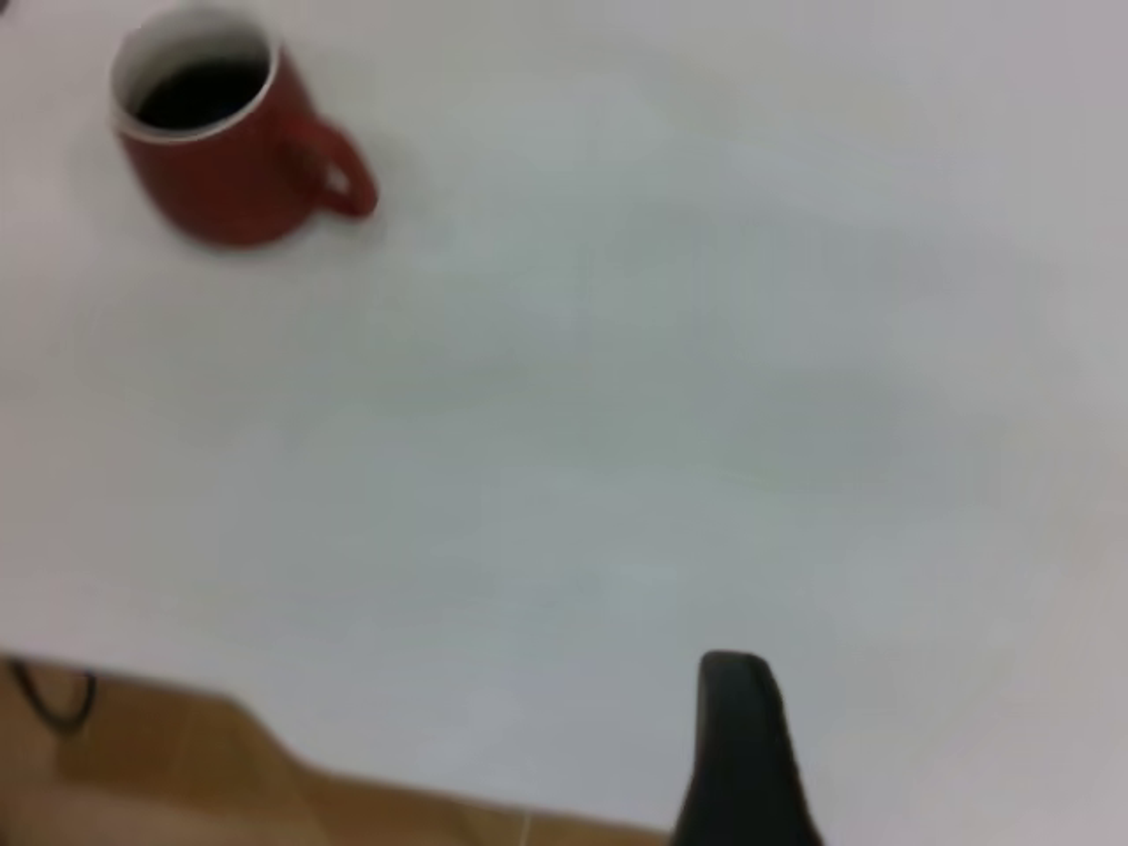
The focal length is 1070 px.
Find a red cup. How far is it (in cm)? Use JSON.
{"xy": [237, 180], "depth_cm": 50.0}
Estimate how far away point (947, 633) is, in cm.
47.7
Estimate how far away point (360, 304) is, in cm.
54.5
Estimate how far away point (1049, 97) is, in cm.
58.4
